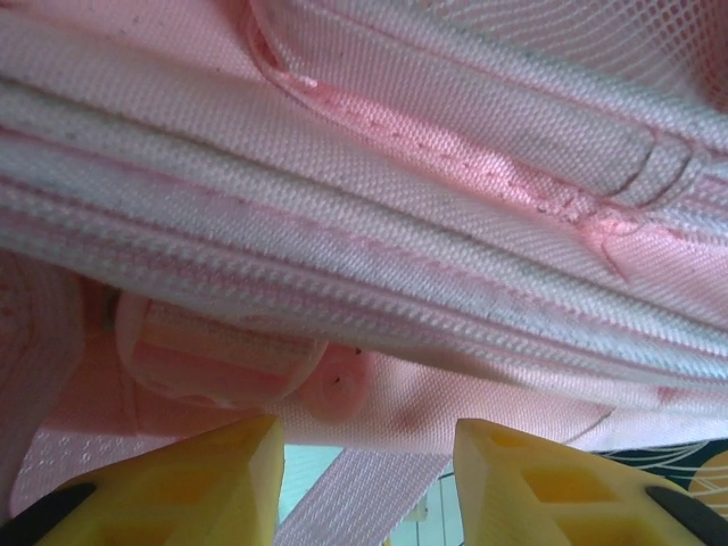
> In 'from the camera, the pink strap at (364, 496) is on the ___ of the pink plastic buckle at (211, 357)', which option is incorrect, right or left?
left
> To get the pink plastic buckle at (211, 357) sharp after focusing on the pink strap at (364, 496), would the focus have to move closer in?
yes
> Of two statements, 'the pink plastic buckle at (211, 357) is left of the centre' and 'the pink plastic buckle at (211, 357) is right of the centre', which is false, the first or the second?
the second
